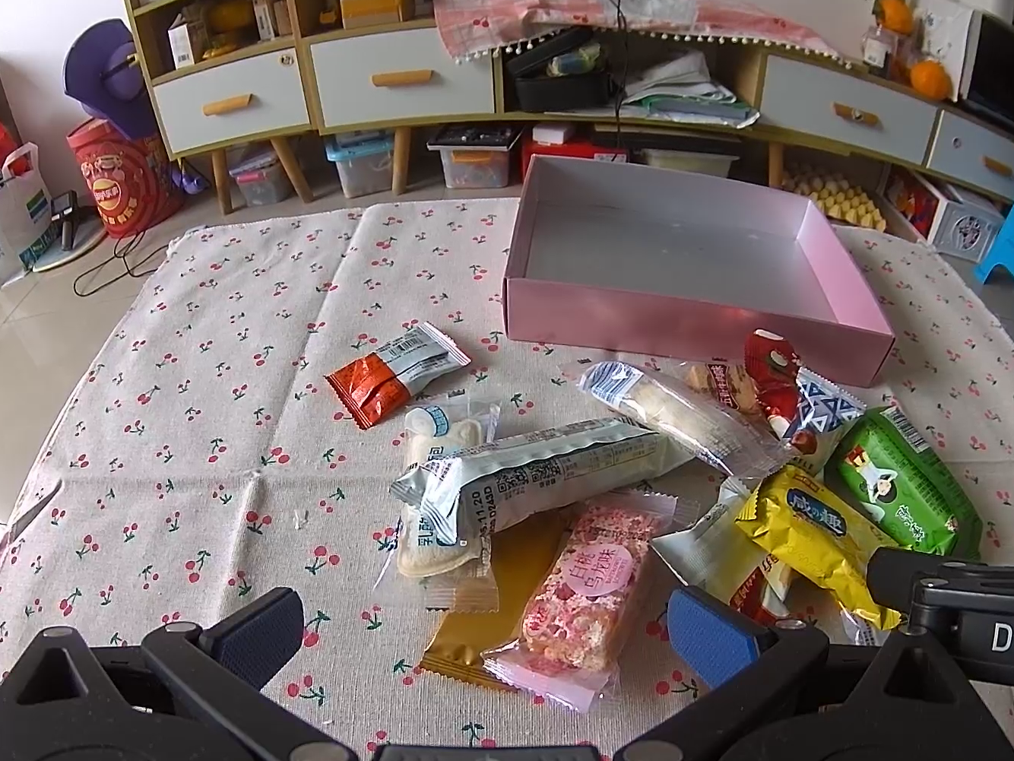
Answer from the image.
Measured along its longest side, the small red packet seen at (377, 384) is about 7.4 cm.
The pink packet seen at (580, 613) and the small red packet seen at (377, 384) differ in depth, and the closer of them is the pink packet.
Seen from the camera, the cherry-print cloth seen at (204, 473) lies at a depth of 29.3 cm.
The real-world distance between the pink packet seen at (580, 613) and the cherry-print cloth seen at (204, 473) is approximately 22.0 cm.
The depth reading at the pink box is 39.8 cm.
